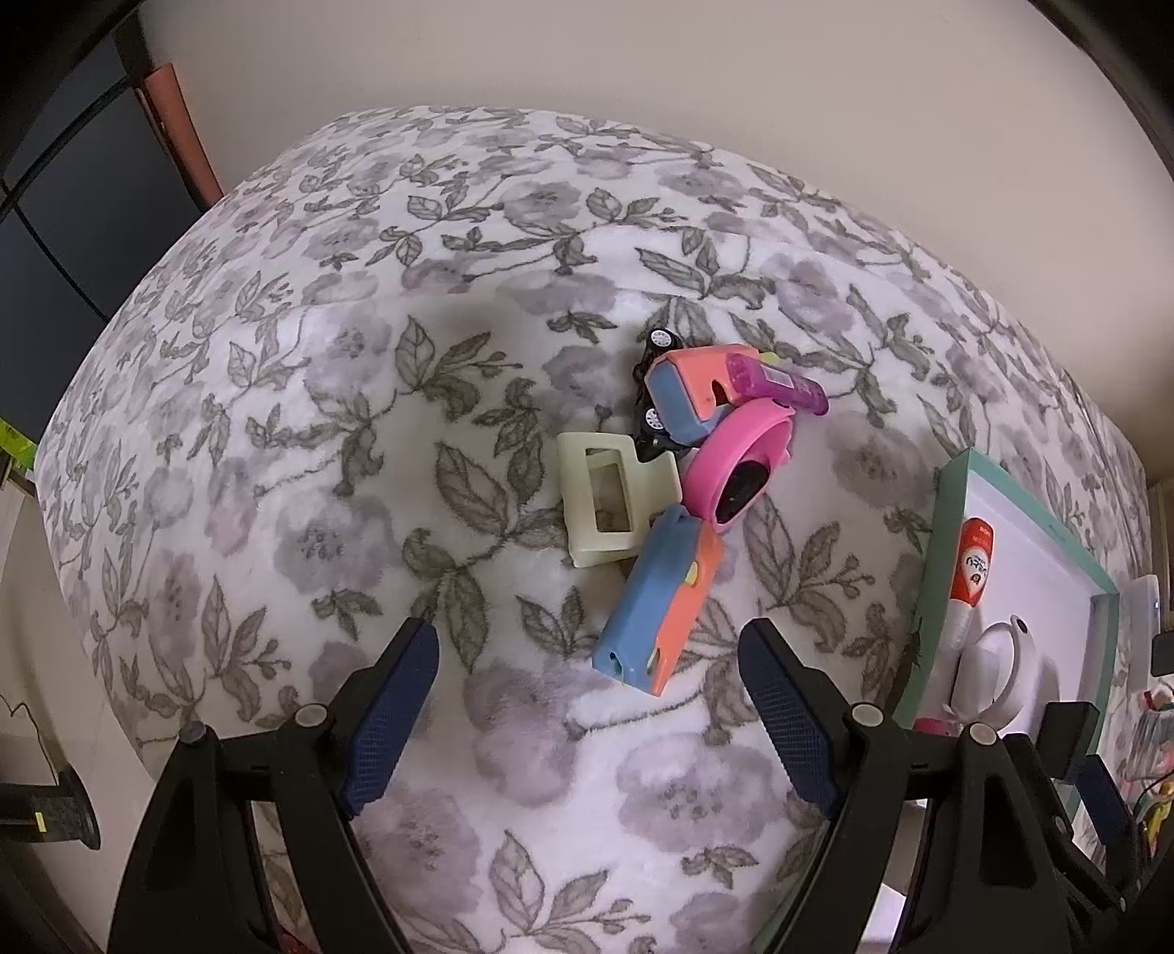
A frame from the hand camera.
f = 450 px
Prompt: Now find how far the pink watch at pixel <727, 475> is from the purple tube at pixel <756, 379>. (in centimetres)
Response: ~4.9 centimetres

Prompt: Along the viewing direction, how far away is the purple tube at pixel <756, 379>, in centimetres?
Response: Approximately 18.2 centimetres.

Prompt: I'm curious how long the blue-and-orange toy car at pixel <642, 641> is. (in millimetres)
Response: Around 68 millimetres long.

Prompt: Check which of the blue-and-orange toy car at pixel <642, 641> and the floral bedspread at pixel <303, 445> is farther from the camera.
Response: I think the floral bedspread.

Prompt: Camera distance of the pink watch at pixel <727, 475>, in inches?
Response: 6.7 inches from the camera.

